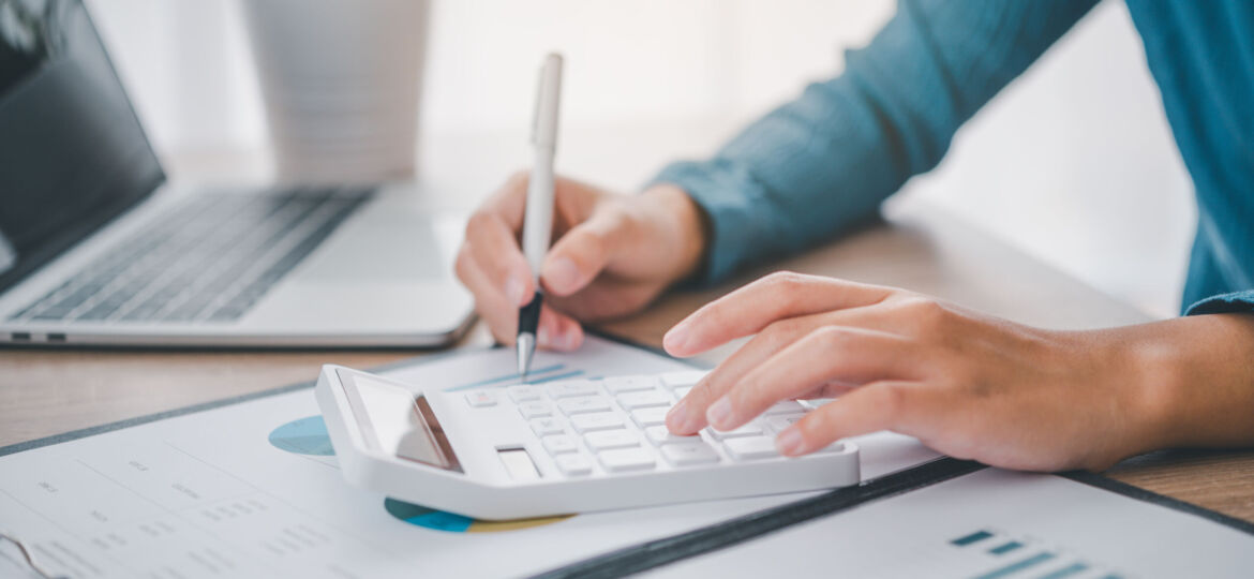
(1) Please tell me the depth of the silver pen as seen from the camera.
Solution: The range from the camera to the silver pen is 22.3 inches.
(2) What's the depth of the white calculator in this frame?
Solution: Looking through the camera, the white calculator is about 16.6 inches away.
(3) Depth of the laptop keyboard from the viewer?
Solution: The range from the camera to the laptop keyboard is 25.8 inches.
(4) Which one is more distant from the lens: the point at (16,59) or the point at (1111,398)?
Solution: Between the point at (1111,398) and the point at (16,59), the one that lies farther from the camera is the point at (16,59).
